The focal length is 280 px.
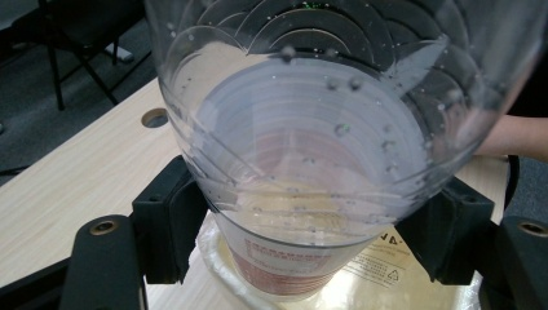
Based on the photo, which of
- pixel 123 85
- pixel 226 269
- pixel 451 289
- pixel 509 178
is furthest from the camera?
pixel 123 85

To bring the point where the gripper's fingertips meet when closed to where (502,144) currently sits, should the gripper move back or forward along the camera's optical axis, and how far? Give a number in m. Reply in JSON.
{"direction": "forward", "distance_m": 0.226}

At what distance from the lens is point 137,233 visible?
0.225 feet

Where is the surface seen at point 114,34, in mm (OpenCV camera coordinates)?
(-652, -494, 1135)

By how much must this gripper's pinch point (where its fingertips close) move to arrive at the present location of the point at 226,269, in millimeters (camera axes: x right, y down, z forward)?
(-39, 64, 62)

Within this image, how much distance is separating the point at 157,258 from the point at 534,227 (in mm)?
90

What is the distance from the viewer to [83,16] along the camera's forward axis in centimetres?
112.7

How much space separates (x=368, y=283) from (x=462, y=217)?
10.60 inches

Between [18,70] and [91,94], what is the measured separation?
56.1 centimetres

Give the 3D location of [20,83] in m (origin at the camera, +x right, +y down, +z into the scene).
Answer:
(-1.384, -0.392, 1.517)

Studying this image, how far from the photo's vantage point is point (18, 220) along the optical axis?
0.357m

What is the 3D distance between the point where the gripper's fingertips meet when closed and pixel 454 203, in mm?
57

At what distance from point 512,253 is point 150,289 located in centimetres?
33.2

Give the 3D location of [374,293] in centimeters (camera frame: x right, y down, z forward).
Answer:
(10.6, 14.6, 29.4)

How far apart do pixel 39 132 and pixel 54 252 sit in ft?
4.226

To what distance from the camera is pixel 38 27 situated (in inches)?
42.35

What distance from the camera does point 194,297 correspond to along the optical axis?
300mm

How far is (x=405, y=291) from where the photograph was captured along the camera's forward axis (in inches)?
11.58

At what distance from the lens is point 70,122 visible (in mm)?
1334

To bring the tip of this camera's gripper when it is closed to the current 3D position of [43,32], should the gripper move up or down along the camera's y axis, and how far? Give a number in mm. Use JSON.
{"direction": "up", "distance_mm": 463}

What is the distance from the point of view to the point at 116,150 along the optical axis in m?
0.429

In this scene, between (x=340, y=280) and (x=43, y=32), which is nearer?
(x=340, y=280)

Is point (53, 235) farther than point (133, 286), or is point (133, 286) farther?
point (53, 235)

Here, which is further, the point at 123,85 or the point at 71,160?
the point at 123,85

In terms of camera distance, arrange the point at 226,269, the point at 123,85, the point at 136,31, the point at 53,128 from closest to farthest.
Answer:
the point at 226,269 < the point at 53,128 < the point at 123,85 < the point at 136,31

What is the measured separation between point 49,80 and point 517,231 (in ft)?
6.565

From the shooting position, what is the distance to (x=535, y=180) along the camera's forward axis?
114.9cm
